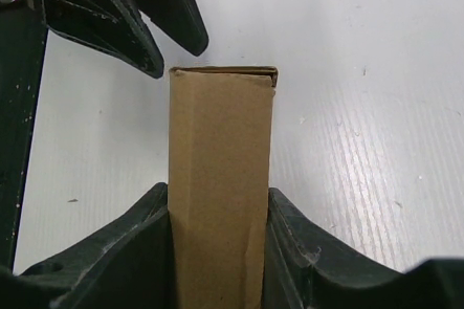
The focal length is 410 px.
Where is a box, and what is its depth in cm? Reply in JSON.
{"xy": [220, 105], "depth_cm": 11.1}
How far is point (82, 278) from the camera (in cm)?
6.6
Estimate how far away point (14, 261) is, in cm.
33.7
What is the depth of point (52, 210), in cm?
34.6
